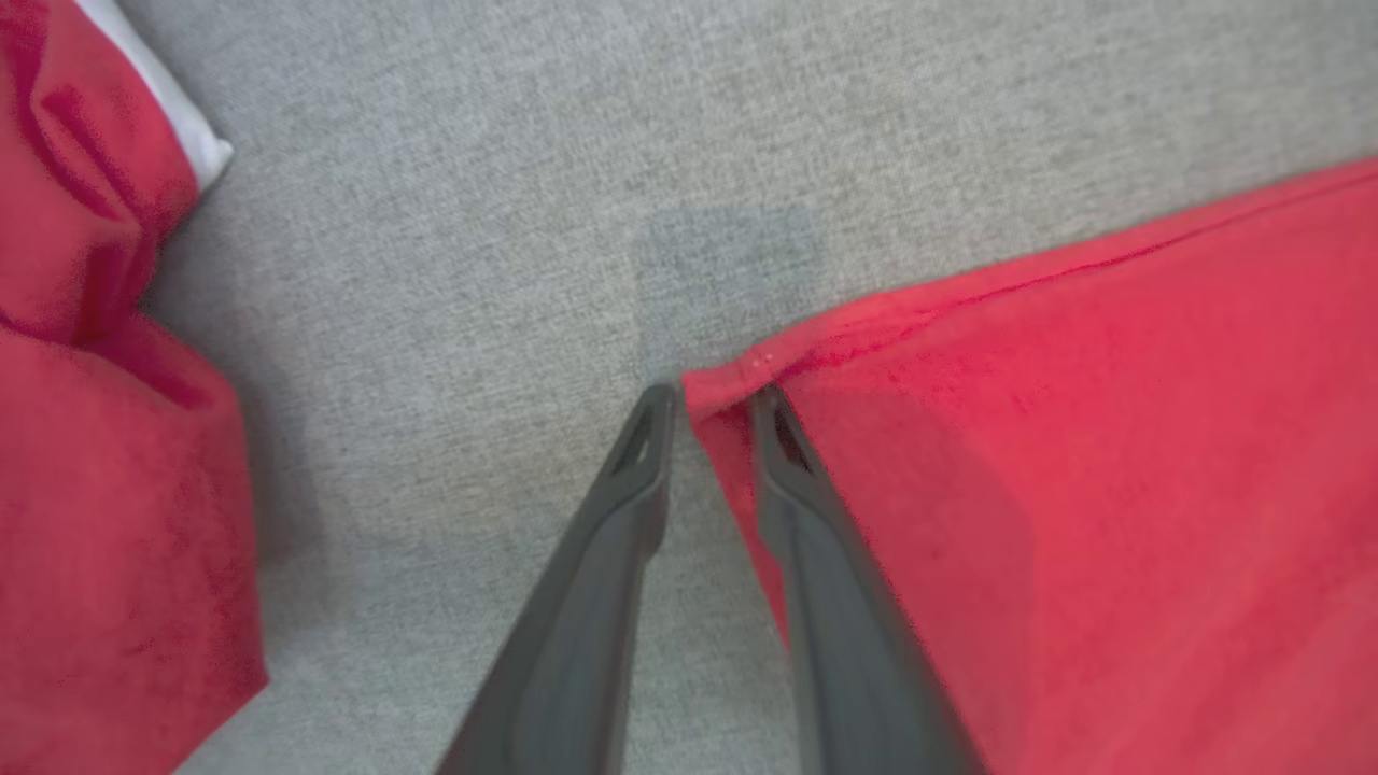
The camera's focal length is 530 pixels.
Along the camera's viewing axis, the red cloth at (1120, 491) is 3.6in out.
